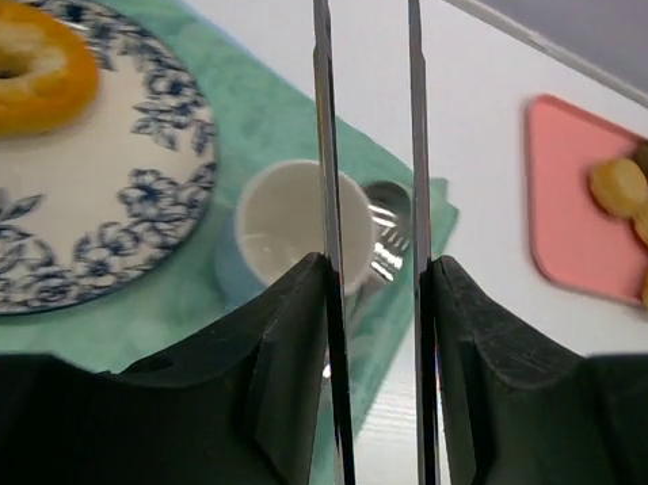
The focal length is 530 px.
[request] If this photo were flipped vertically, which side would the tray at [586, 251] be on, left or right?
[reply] Right.
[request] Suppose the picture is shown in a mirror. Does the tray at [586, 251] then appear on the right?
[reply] No.
